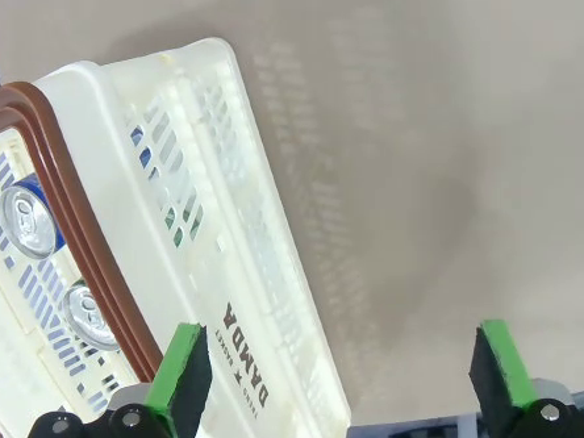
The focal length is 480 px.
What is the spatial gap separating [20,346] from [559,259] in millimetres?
462

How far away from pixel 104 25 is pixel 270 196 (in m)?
0.192

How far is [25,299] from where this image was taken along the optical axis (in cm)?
38.8

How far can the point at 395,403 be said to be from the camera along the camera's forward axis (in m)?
0.437

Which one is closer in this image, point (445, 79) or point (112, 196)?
point (112, 196)

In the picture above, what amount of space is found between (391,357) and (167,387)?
0.340 m

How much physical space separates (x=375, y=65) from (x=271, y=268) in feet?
0.529

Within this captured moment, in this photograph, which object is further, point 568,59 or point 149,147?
point 568,59

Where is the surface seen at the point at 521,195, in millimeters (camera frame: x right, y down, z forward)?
(169, -16, 324)

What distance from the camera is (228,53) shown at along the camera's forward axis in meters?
0.320

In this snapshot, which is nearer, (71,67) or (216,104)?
(71,67)

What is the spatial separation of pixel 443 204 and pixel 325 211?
0.090m

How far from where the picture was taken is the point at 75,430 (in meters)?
0.088

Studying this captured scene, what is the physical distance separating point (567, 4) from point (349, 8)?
0.151m

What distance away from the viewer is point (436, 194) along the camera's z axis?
33.9 cm

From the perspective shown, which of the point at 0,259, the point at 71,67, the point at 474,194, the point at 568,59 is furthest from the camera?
the point at 0,259

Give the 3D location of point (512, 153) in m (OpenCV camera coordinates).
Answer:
(0.157, -0.046, 0.313)

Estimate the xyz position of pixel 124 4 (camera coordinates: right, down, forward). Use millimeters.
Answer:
(-131, -165, 328)

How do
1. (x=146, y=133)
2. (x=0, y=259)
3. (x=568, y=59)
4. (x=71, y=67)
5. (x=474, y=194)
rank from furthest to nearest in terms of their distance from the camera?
(x=0, y=259)
(x=474, y=194)
(x=568, y=59)
(x=146, y=133)
(x=71, y=67)

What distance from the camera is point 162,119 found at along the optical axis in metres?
0.235

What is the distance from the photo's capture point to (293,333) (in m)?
0.358

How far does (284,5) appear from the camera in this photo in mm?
305

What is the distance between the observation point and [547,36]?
0.272m
